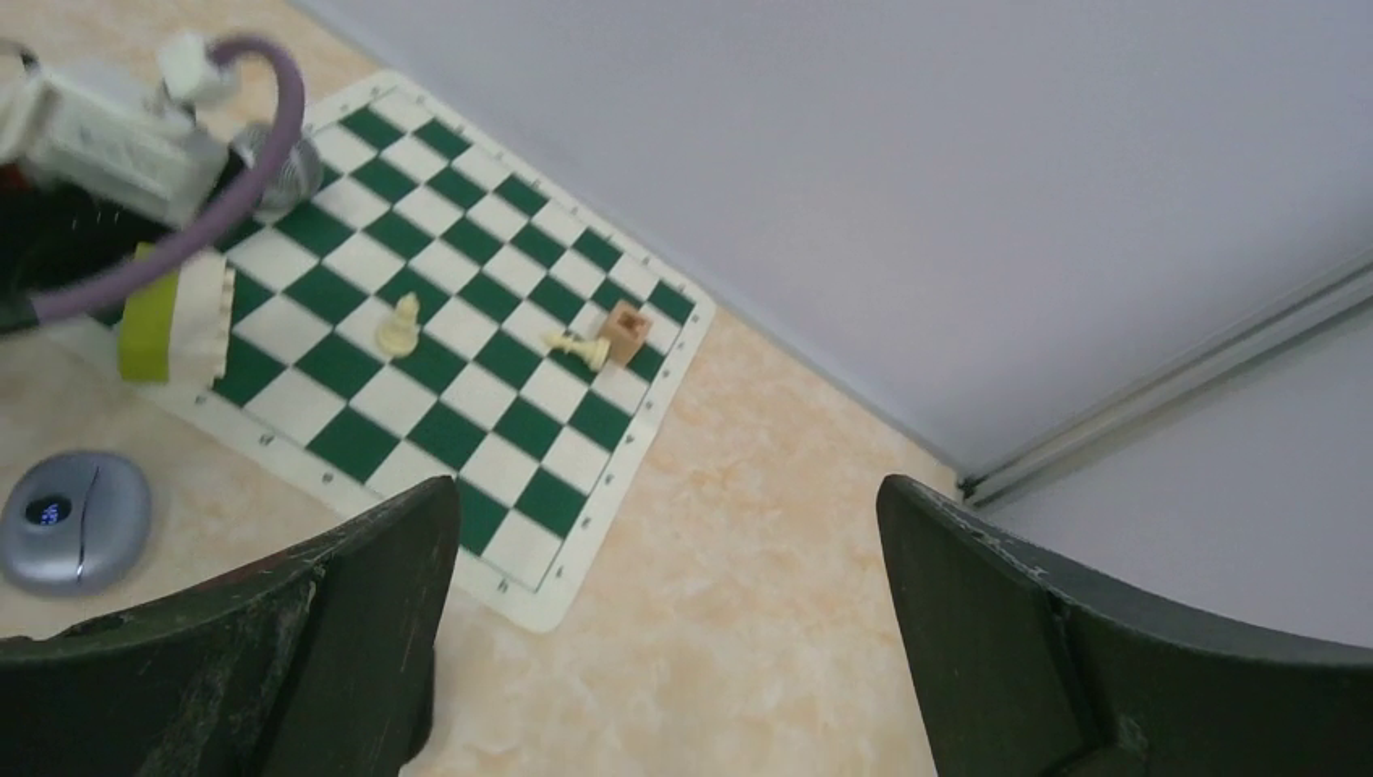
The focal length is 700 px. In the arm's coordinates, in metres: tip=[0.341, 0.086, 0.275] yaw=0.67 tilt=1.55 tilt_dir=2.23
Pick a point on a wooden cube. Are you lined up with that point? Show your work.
Wooden cube: at (627, 324)
Where the gripper would land if lowered vertically: (397, 744)
Gap right in the picture ≈ 0.087 m
Gap up in the picture ≈ 0.287 m
Picture right, in the arm's axes = (cos(yaw), sin(yaw)) = (cos(0.67), sin(0.67)) = (0.784, 0.621)
Picture up, in the arm's axes = (-sin(yaw), cos(yaw)) = (-0.621, 0.784)
Move = gap right × picture right + gap up × picture up = 0.087 × (0.784, 0.621) + 0.287 × (-0.621, 0.784) = (-0.110, 0.279) m
Target = tip + move = (0.341, 0.086) + (-0.110, 0.279) = (0.231, 0.365) m
Distance to move = √((-0.110)² + 0.279²) = 0.300 m
Lined up (within 0.02 m)? 0.300 ≥ 0.02, so no
